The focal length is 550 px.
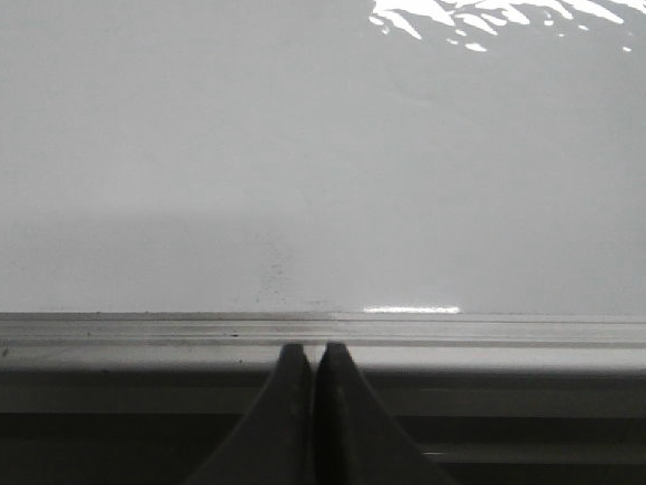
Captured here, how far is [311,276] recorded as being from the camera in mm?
189

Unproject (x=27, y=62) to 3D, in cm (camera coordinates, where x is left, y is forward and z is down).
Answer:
(10.6, 19.5, -6.5)

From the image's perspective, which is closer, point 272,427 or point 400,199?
point 272,427

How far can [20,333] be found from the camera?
0.178 metres

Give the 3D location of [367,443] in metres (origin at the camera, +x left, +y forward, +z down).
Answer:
(-0.006, 0.078, 0.028)

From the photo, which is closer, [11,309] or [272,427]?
[272,427]

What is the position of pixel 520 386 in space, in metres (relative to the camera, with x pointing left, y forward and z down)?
(-0.064, 0.181, 0.047)

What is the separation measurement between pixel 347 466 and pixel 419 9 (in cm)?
16.9

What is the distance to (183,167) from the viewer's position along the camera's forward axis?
192mm

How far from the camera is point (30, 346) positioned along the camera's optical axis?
0.175m

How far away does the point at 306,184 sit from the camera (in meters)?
0.191

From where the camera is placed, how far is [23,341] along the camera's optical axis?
176 mm

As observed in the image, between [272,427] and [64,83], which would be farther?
[64,83]

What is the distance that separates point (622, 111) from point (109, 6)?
0.605ft

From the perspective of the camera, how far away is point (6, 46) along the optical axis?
195 millimetres

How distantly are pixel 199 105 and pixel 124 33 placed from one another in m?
0.038

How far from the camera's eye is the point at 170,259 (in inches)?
7.47

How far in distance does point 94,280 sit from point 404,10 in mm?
145

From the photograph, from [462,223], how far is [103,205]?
4.91 inches

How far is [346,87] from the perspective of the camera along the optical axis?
0.193 metres

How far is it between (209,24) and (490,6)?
0.329ft
